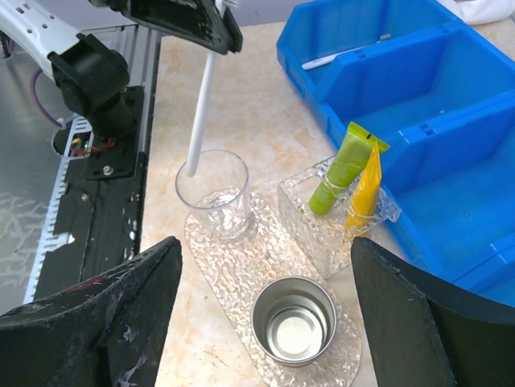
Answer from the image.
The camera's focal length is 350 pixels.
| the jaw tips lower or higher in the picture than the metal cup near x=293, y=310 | higher |
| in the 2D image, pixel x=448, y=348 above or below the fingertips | below |
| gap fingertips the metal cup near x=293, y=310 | 22.7 cm |
